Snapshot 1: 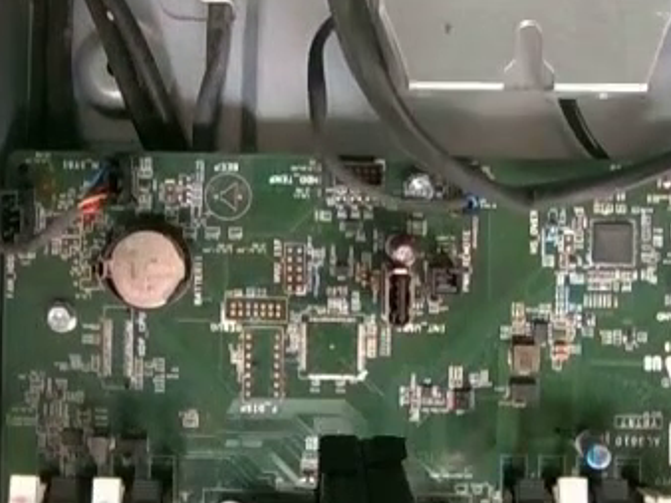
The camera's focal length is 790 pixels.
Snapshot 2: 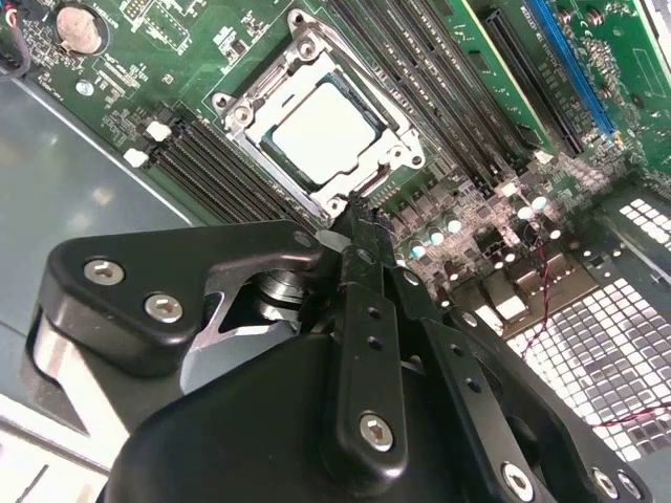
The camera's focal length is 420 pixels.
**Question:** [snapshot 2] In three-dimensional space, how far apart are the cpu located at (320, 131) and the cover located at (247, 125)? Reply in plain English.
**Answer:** 3.8 centimeters or so.

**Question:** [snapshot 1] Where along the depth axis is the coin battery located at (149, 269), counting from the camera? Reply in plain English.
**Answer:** It's about 20.4 centimeters away.

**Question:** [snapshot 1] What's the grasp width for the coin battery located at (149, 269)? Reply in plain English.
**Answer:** Somewhere near 2.3 centimeters.

